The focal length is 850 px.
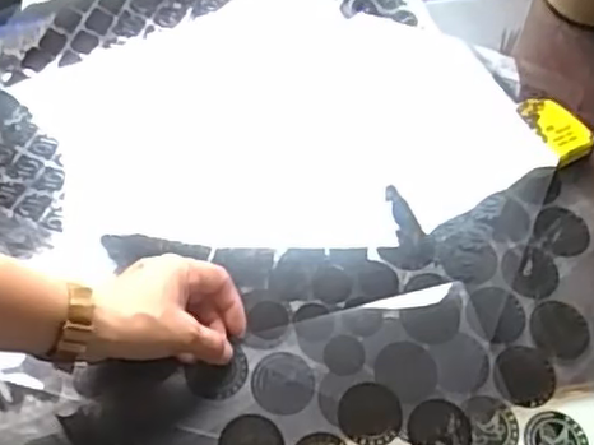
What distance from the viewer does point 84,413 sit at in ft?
1.811

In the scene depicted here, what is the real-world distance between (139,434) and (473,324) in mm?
240

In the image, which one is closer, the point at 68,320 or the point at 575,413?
the point at 68,320

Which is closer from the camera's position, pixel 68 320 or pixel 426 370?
pixel 68 320

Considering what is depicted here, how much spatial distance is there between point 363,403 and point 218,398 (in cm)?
9.7

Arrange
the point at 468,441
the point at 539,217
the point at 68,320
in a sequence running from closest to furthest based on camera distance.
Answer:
the point at 68,320
the point at 468,441
the point at 539,217

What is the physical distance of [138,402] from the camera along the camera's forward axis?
562 mm

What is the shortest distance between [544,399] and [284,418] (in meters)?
0.177

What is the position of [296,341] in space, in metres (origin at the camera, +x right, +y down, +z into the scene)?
(-0.001, 0.081, 0.590)

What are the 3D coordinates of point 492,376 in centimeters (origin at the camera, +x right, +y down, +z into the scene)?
(13.3, 10.5, 59.2)

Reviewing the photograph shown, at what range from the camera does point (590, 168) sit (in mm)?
688

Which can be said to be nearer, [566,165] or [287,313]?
[287,313]

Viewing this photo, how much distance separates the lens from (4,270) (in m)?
0.431

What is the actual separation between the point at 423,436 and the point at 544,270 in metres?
0.159

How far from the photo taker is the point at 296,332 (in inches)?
23.33

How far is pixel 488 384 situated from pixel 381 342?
0.253 feet

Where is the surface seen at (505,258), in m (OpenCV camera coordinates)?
(0.153, 0.026, 0.631)

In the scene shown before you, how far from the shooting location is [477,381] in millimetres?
588

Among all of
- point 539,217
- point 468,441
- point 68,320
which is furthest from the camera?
point 539,217

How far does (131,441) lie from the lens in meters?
0.548

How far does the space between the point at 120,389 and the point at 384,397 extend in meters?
0.175

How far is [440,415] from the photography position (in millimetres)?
575

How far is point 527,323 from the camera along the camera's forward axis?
24.17 inches
